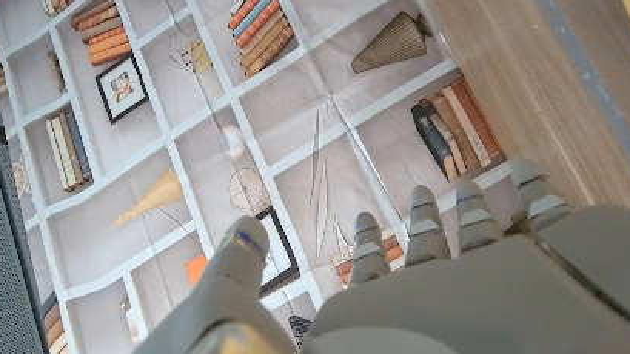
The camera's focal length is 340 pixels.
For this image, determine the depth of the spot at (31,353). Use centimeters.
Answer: 121.4 centimetres
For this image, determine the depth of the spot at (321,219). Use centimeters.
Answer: 51.8 centimetres
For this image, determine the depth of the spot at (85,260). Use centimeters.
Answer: 65.2 centimetres
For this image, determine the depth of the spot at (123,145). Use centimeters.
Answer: 66.4 centimetres
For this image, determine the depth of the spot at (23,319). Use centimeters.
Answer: 123.8 centimetres
